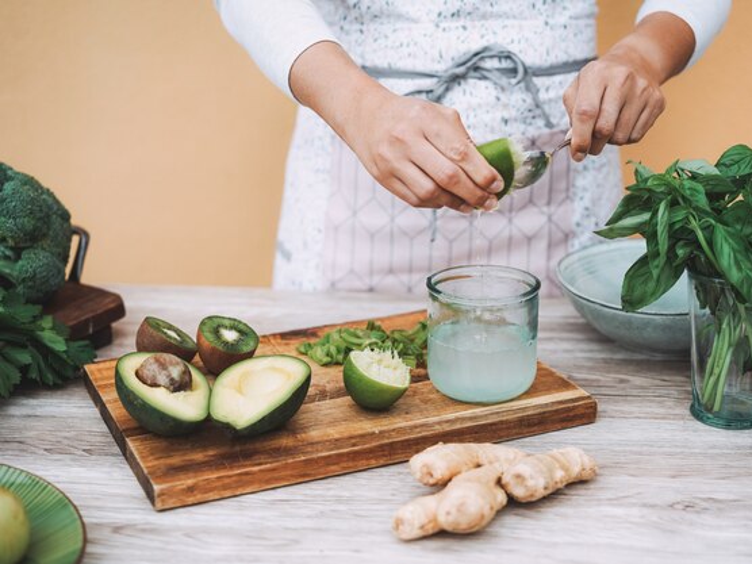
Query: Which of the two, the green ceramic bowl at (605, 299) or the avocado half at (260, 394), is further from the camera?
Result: the green ceramic bowl
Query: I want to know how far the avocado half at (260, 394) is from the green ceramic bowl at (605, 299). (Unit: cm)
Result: 46 centimetres
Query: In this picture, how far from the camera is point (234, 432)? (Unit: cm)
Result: 136 centimetres
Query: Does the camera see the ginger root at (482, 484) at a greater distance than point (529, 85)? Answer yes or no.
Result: no
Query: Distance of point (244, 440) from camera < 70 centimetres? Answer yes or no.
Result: no
